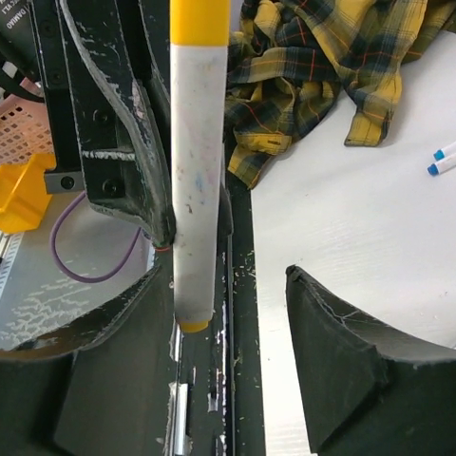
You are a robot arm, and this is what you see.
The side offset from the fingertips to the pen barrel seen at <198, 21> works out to 0.2 in left.
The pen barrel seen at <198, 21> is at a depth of 3.0 in.
